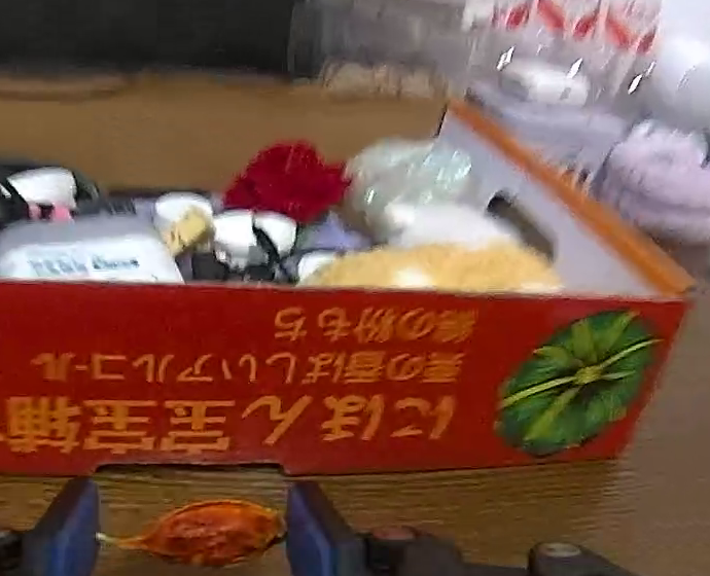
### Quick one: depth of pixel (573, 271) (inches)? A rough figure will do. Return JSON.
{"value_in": 12}

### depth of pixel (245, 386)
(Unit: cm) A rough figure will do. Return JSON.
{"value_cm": 21}

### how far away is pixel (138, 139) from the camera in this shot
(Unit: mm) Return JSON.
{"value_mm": 386}

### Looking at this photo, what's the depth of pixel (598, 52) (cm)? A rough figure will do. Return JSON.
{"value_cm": 56}

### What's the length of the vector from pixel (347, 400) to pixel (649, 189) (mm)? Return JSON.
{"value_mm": 345}

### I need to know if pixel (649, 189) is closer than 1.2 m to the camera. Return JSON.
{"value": true}

